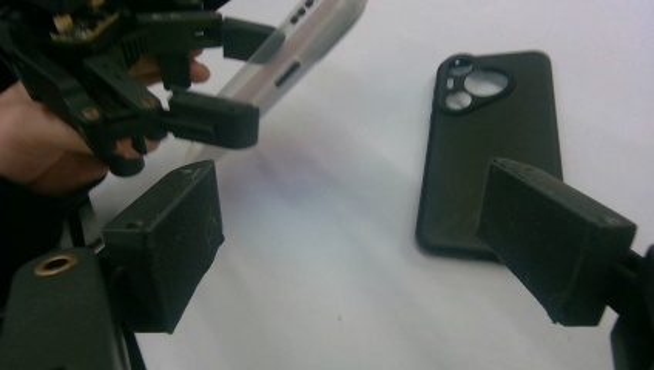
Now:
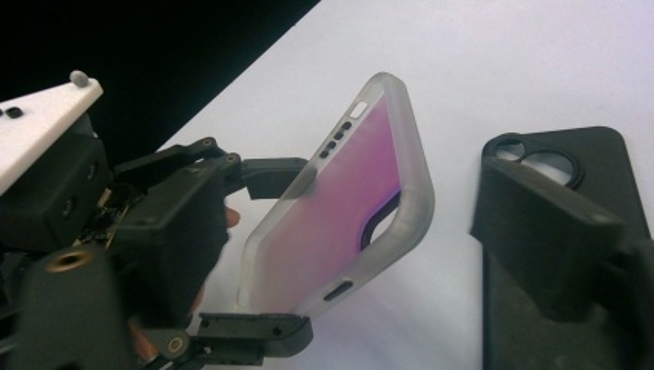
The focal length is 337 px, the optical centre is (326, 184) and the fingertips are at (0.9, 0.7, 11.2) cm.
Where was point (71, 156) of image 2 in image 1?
out of view
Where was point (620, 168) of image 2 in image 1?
[544, 83]
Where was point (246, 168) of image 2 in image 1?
[225, 22]
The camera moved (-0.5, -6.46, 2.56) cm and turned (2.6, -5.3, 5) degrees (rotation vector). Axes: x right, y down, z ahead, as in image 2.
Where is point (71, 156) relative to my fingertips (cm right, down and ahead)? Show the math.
Match in image 1: out of view, so can't triangulate
Estimated depth ≈ 13.1 cm
Right of the camera = (x - centre x) · depth / focal length = (71 - 326) · 13.1 / 337 = -9.9 cm
Down from the camera = (y - centre y) · depth / focal length = (156 - 184) · 13.1 / 337 = -1.1 cm
From the fingertips = (right, down, depth) - fingertips = (-9.9, -1.1, 13.1) - (0.9, 0.7, 11.2) = (-10.8, -1.8, 1.9) cm
Would the fingertips close on that exact spot? no
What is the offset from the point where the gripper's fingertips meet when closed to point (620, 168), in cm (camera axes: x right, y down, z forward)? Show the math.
Match in image 1: (544, 83)
Lens distortion: small
Without the rotation = (544, 83) rotated by (-2.6, 5.3, -5) degrees = (578, 72)
Disparity in y = 72 - 168 = -96 px
Pixels from centre = 72 - 184 = -112 px
Depth = (focal length · move down - pixels from centre · move ahead) / disparity = (337 · (-6.46) - (-112) · 2.56) / (-96) = (-2177.02 - (-286.72)) / (-96) = -1890.3 / (-96) = 19.7 cm
Right of the camera ≈ 17.4 cm
Down from the camera ≈ -0.9 cm
From the fingertips = (right, down, depth) - fingertips = (17.4, -0.9, 19.7) - (0.9, 0.7, 11.2) = (16.5, -1.6, 8.5) cm
Would the fingertips close on that exact spot? no
